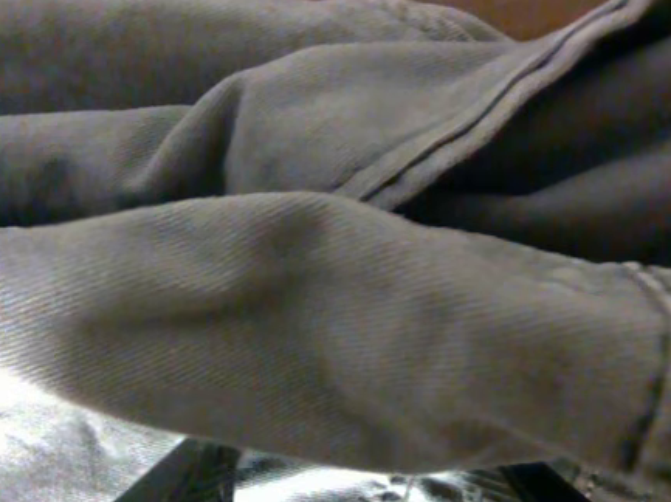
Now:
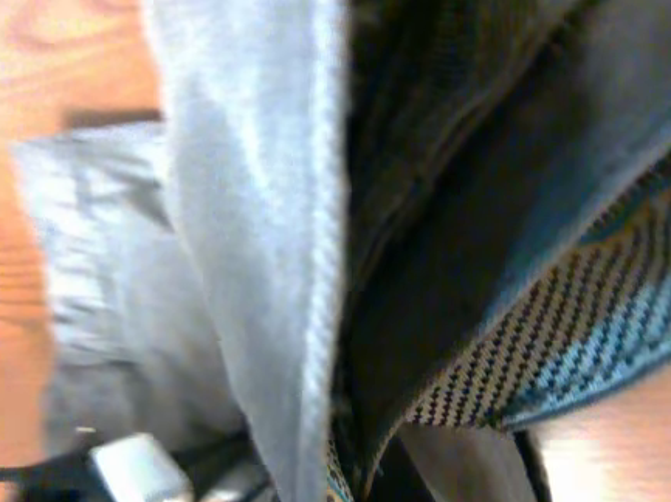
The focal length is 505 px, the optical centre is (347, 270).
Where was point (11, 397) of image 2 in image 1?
out of view
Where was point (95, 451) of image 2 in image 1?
out of view
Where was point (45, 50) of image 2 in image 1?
out of view
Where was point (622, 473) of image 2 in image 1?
out of view
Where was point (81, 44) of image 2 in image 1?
out of view
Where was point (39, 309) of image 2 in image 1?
out of view
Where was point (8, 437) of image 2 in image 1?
out of view
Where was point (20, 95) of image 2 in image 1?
out of view
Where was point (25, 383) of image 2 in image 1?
out of view
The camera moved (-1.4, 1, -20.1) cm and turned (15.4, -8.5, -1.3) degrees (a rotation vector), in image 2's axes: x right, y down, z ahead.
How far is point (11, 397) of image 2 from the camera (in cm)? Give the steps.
In image 1: out of view, so can't triangulate
Depth by eye ≈ 44.4 cm
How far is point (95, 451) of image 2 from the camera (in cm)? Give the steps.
In image 1: out of view, so can't triangulate
Depth by eye ≈ 22.1 cm
